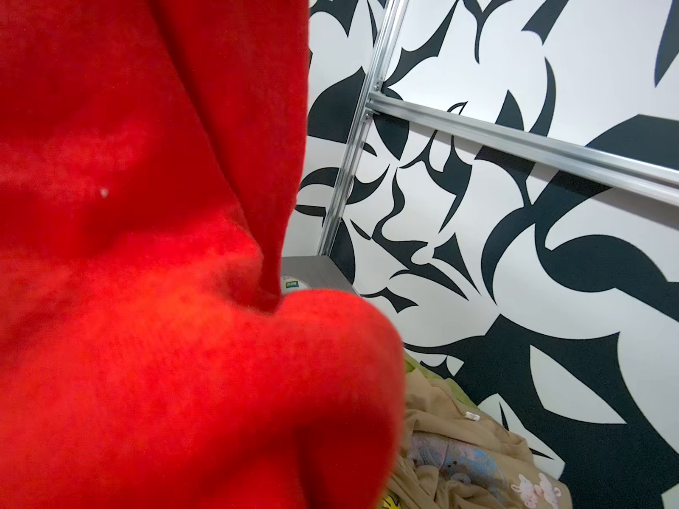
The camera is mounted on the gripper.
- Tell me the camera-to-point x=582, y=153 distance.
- around 15 inches
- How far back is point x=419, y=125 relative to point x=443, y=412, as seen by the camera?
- around 8 inches
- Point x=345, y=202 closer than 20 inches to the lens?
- nope
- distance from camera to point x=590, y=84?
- around 15 inches
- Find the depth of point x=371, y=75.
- around 27 inches
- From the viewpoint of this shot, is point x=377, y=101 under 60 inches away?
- yep
